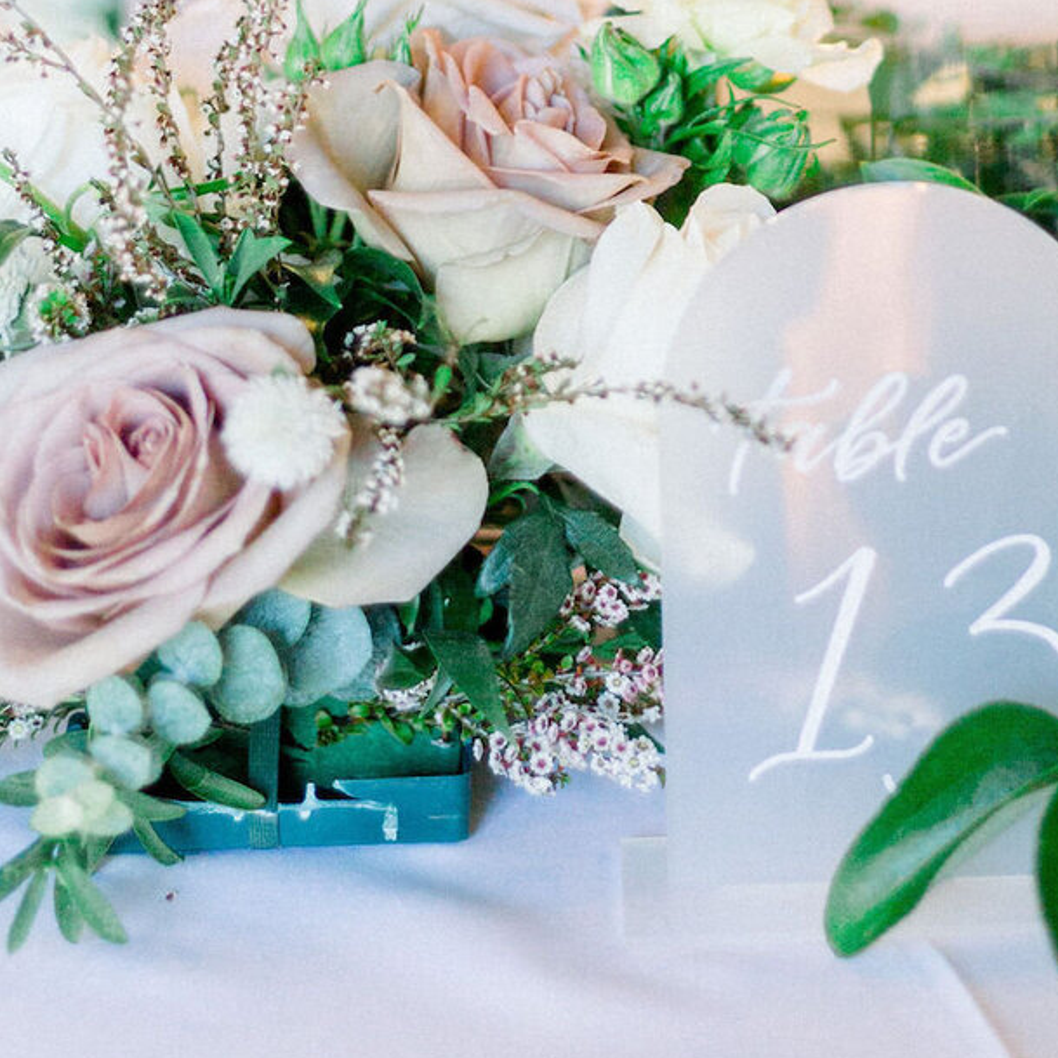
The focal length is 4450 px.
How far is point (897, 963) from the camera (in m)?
0.921
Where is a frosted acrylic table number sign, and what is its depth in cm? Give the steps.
Position in the image: (876, 534)
Opposite edges: (751, 933), (982, 202)
Span in pixels = sqrt((982 - 751)^2 + (933 - 202)^2) = 767 px
Physical span ≈ 15.9 cm
Distance = focal length * physical span / span in pixels = 4450 * 15.9 / 767 = 92.2 cm
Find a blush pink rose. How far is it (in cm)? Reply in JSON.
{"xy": [103, 502], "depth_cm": 89.0}
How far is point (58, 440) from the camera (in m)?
0.895
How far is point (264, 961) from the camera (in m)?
0.925
